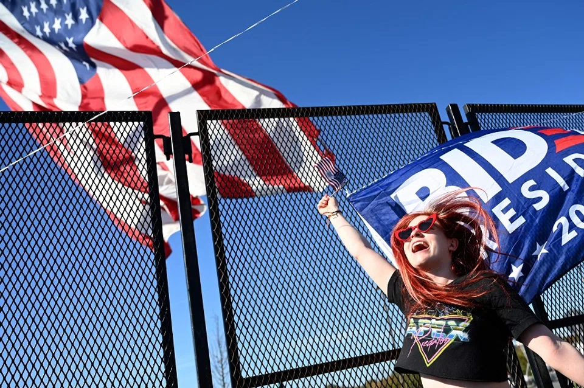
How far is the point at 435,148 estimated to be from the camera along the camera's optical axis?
2.78 metres

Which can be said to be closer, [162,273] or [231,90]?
[162,273]

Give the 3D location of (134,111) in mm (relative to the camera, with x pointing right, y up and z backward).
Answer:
(-735, 385, -2443)

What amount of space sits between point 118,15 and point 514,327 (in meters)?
6.06

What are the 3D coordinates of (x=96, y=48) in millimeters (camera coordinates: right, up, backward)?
(-2345, 1739, -6266)

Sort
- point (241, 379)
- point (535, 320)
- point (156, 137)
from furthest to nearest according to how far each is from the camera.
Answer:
point (156, 137)
point (241, 379)
point (535, 320)

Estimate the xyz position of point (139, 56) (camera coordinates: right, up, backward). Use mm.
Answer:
(-1893, 1705, -6465)

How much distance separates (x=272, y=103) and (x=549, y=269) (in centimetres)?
468

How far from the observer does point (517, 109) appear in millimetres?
3217

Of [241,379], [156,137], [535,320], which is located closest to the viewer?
[535,320]

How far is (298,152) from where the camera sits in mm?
2615

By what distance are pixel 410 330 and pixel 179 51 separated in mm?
5556

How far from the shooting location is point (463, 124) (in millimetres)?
2988

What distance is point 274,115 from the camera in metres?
2.63

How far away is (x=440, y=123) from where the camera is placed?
296cm

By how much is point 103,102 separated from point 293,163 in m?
4.50

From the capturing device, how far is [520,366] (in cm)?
247

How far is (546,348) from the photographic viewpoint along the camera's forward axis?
4.88ft

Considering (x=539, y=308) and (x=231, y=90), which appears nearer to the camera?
(x=539, y=308)

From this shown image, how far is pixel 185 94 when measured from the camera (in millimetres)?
6812

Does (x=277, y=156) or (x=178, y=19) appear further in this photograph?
(x=178, y=19)

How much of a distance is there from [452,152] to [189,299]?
1.49 meters

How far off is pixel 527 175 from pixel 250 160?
1.37m
